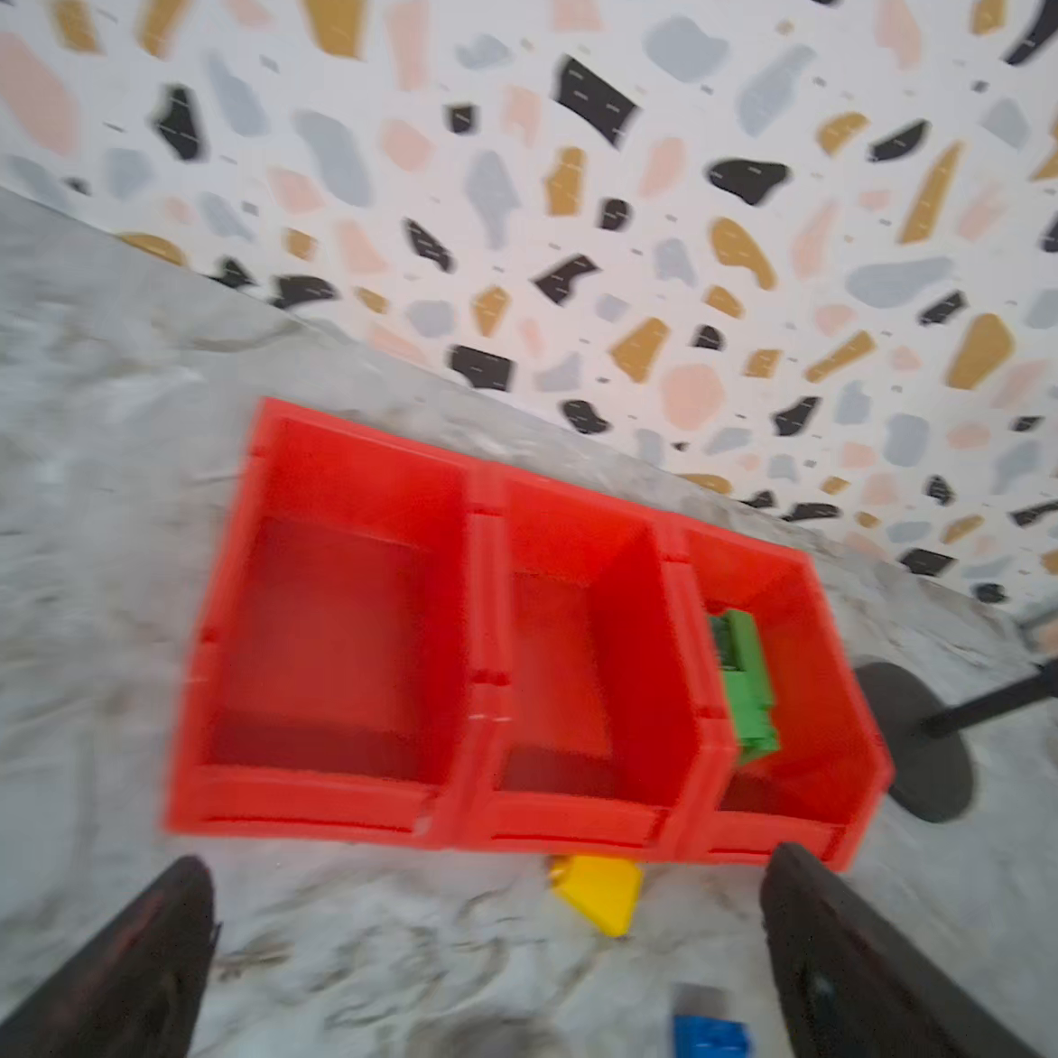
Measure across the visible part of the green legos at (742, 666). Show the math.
Actual size ≈ 9.6 cm
Opposite edges: (731, 609), (761, 758)
Size in the image = √((761 − 731)² + (758 − 609)²) = 152 px
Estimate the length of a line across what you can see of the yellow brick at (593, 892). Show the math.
Actual size ≈ 4.7 cm
Opposite edges: (550, 884), (637, 901)
Size in the image = √((637 − 550)² + (901 − 884)²) = 89 px
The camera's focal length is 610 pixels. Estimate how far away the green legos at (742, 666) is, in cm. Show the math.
Distance = focal length × actual size ÷ size in the image = 610 × 9.6 ÷ 152 = 38.5 cm
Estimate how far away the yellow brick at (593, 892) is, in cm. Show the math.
Distance = focal length × actual size ÷ size in the image = 610 × 4.7 ÷ 89 = 32.2 cm
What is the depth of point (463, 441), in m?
0.457
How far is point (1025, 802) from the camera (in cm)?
49.5
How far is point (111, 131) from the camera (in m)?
0.395
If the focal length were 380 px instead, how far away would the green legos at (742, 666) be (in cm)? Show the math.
Distance = focal length × actual size ÷ size in the image = 380 × 9.6 ÷ 152 = 24.0 cm
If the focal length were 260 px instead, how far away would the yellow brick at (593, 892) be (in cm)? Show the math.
Distance = focal length × actual size ÷ size in the image = 260 × 4.7 ÷ 89 = 13.7 cm
